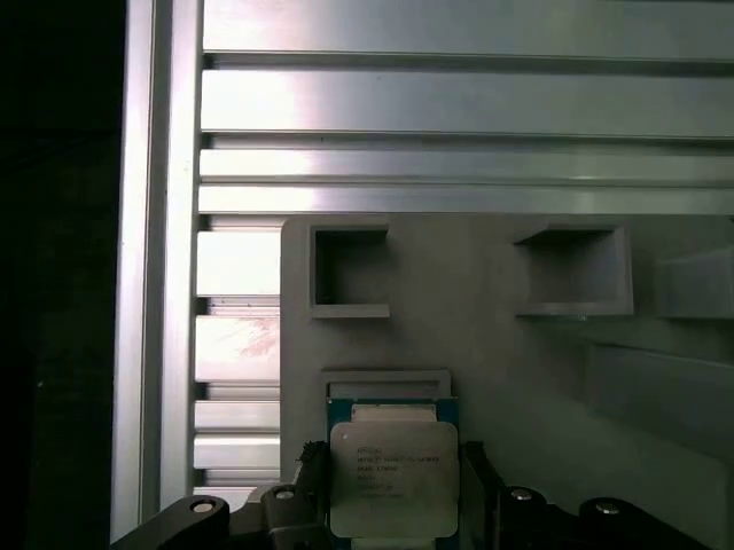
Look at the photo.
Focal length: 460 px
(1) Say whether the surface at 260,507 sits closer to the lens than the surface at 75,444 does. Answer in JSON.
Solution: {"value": true}
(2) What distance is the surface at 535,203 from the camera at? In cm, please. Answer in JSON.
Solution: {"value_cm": 22.1}
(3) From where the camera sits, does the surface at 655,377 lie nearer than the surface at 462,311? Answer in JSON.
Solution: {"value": true}
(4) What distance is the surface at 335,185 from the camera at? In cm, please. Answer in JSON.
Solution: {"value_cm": 21.9}
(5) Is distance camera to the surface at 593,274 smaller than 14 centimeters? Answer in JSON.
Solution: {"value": false}
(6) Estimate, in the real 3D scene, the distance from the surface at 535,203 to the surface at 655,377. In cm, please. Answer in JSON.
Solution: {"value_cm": 9.6}
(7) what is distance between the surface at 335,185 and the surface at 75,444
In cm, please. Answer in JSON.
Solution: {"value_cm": 111.9}
